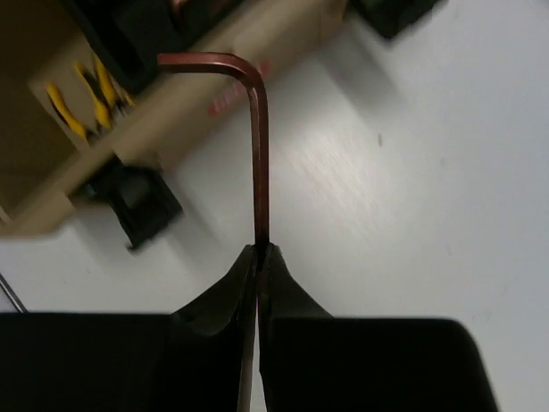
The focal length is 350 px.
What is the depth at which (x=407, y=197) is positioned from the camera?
15.42 inches

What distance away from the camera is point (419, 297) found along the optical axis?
391mm

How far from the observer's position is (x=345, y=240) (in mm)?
400

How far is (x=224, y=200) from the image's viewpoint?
16.31 inches

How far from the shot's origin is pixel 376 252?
1.299 feet

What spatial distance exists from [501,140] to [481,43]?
10.9cm

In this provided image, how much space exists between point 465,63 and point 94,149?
0.383 m

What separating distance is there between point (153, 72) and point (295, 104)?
0.198 metres

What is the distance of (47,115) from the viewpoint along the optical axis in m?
0.415

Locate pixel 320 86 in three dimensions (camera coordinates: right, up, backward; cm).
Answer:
(5.2, 13.6, -40.0)

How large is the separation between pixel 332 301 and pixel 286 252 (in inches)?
3.05

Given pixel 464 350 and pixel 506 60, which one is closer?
pixel 464 350

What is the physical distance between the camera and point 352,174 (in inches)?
15.66

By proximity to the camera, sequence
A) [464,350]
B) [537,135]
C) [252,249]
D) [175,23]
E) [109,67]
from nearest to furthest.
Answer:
[464,350], [252,249], [109,67], [175,23], [537,135]

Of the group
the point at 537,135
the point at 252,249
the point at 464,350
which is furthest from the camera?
the point at 537,135

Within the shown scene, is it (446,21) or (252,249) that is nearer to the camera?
(252,249)

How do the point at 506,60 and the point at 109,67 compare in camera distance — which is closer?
the point at 109,67

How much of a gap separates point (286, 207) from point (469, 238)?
0.208 metres

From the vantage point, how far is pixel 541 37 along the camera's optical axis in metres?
0.375

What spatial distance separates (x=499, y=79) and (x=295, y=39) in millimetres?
234

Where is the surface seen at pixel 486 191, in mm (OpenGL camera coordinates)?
(236, 16, -383)

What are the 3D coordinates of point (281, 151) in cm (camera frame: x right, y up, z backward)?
(0.8, 6.3, -40.6)

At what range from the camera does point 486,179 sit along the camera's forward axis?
0.383m
